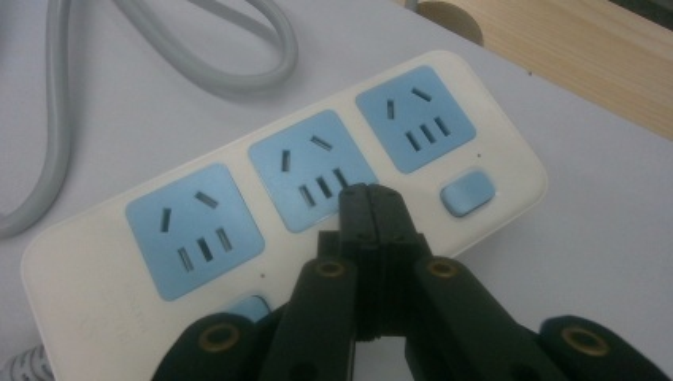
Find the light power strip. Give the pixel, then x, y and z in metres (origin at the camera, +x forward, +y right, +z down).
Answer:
(286, 191), at (0.113, -0.016, 0.000)

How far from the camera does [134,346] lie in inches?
3.81

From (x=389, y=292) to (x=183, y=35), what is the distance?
15.2 centimetres

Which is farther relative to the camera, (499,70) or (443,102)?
(499,70)

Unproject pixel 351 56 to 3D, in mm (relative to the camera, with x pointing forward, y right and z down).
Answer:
(165, 8, -64)

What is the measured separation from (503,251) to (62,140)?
0.184 meters

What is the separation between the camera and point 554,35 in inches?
8.19

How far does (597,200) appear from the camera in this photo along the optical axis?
153mm

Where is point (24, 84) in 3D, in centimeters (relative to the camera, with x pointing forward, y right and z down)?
(14.8, -13.4, -4.5)

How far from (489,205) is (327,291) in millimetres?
76

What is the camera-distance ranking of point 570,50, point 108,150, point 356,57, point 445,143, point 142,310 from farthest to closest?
point 570,50
point 356,57
point 108,150
point 445,143
point 142,310

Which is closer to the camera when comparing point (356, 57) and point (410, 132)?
point (410, 132)

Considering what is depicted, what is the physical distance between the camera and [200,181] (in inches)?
4.39

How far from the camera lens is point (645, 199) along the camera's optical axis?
0.508 ft

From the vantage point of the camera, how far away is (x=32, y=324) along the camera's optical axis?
12.3 cm

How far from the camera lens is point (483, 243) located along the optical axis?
14.3 centimetres

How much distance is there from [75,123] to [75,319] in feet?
0.288

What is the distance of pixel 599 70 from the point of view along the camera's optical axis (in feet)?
0.663

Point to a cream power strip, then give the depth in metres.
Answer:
(492, 135), 0.124 metres
